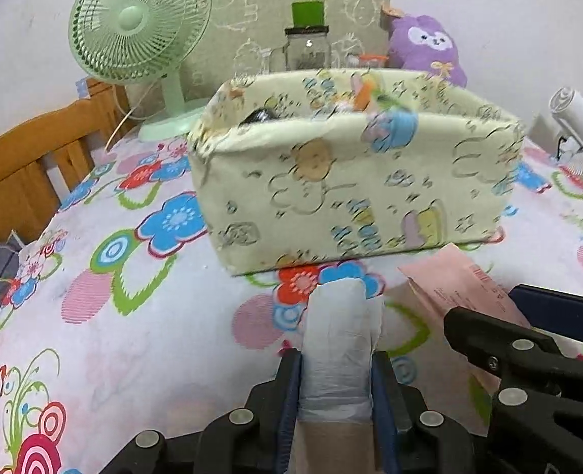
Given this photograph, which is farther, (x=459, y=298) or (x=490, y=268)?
(x=490, y=268)

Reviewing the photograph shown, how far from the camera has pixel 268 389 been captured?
0.089 meters

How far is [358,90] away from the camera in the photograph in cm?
26.1

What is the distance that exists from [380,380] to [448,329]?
0.137ft

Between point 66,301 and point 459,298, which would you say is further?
point 66,301

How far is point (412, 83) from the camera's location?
0.259 meters

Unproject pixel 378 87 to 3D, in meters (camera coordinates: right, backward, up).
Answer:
(0.076, -0.260, 0.142)

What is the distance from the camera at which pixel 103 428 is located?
0.128 metres

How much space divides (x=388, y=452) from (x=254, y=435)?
0.119 feet

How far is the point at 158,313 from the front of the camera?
0.617ft

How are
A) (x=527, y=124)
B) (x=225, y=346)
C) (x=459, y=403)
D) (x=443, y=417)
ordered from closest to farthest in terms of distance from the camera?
(x=443, y=417)
(x=459, y=403)
(x=225, y=346)
(x=527, y=124)

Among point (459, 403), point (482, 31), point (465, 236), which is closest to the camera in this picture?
point (459, 403)

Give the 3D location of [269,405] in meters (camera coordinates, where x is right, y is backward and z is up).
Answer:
(-0.008, -0.080, -0.048)

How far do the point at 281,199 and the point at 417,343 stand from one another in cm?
10.5

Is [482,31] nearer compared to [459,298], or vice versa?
[459,298]

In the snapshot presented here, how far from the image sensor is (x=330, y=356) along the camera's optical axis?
0.107 metres

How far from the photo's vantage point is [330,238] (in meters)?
0.182

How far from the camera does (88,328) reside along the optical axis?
0.185 meters

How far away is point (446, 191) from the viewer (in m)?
0.165

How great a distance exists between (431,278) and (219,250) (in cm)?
12.0

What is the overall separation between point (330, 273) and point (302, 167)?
76 mm

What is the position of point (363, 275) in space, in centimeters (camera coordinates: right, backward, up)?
(4.5, -19.1, -2.4)

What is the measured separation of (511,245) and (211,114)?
0.232 metres
